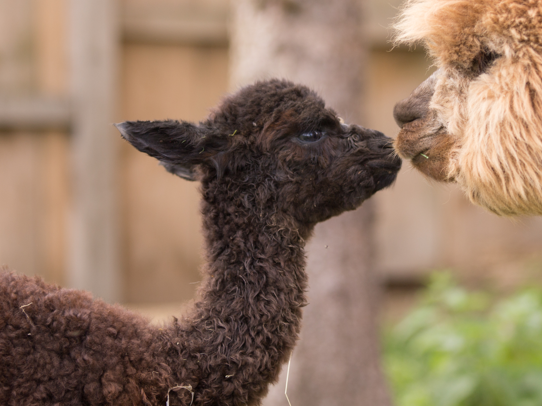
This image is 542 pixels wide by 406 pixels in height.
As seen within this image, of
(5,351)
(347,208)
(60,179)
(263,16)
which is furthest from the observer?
(60,179)

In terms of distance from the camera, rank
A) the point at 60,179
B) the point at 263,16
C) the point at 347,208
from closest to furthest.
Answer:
1. the point at 347,208
2. the point at 263,16
3. the point at 60,179

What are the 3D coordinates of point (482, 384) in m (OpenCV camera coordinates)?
(1.21, 1.04, 10.71)

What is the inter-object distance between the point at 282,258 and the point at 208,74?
958 centimetres

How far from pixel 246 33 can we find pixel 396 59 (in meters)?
5.83

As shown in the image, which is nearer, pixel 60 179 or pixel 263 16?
pixel 263 16

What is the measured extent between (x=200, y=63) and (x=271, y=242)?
954cm

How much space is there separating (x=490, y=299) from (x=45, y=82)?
173 inches

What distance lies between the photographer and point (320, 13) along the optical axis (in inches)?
393

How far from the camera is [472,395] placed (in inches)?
425

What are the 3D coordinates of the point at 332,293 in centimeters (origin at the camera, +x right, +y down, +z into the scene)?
(33, 48, 998)

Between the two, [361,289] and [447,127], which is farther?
[361,289]

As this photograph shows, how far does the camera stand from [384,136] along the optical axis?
19.5ft

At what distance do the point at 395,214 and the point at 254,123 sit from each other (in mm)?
10579

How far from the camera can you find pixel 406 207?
1608 centimetres

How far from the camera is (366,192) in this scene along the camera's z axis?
5756 mm

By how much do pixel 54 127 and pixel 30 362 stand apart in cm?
906

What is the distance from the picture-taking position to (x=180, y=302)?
15.0 m

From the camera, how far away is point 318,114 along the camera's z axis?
18.7ft

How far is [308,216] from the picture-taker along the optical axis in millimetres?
5639

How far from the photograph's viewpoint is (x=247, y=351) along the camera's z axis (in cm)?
521

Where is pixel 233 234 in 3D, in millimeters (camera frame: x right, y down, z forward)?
(-108, 92, 5445)

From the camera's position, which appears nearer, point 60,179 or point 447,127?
point 447,127
